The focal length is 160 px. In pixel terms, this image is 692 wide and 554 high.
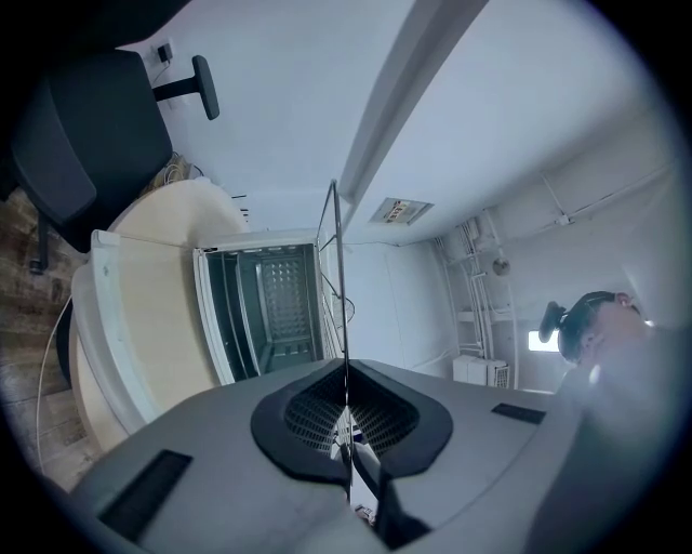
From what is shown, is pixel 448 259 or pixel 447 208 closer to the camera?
pixel 447 208

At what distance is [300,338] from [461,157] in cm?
143.8

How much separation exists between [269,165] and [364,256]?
1504mm

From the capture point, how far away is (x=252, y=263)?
46.2 cm

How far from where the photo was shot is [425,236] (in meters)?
2.243

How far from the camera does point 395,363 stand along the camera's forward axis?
6.303 ft

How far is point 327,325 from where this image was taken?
321 millimetres

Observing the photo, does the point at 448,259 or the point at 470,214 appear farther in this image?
the point at 448,259

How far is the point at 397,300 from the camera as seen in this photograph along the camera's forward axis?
212.3 centimetres

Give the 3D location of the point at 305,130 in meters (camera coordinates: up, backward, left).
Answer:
(0.844, -0.744, 0.244)

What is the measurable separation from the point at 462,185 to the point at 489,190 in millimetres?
410

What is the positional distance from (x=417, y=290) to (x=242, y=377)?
2297 millimetres

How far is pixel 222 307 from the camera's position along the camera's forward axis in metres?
0.307

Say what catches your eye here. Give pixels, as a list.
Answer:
- rack (337, 275)

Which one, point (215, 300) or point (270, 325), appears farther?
point (270, 325)

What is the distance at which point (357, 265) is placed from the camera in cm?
205.9

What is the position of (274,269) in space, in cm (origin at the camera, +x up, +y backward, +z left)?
(1.8, -51.6, 24.5)

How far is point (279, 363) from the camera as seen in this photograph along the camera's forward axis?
0.436 meters
